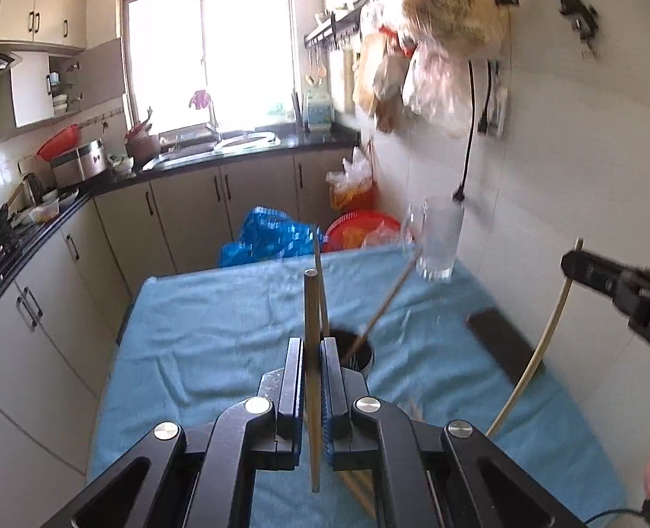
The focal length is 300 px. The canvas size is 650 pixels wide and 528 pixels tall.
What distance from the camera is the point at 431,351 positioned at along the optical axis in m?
0.429

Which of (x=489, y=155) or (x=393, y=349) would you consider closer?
(x=393, y=349)

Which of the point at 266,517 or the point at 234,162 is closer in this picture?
the point at 266,517

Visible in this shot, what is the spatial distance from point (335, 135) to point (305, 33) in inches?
30.94

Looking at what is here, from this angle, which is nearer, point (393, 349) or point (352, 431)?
point (352, 431)

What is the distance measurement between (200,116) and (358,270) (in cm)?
172.0

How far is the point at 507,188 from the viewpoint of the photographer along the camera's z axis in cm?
58.1

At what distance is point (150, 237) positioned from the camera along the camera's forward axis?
4.601ft

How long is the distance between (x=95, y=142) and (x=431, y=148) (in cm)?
161.8

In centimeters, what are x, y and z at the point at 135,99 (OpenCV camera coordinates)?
(-124.7, -110.7, 144.9)

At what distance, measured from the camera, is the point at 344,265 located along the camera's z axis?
24.76 inches

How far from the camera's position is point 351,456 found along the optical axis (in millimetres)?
63

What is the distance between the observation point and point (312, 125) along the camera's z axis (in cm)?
171.9

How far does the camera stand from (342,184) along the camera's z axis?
4.210 ft

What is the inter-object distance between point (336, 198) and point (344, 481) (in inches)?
46.36

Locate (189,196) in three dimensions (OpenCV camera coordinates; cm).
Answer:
(-67.6, -34.3, 135.1)

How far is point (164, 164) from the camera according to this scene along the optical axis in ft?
4.347

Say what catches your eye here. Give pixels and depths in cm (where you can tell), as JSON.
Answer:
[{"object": "wooden chopstick", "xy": [311, 334]}, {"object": "holder", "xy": [359, 358], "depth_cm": 32.8}, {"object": "blue cloth", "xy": [218, 324], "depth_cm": 48.4}]
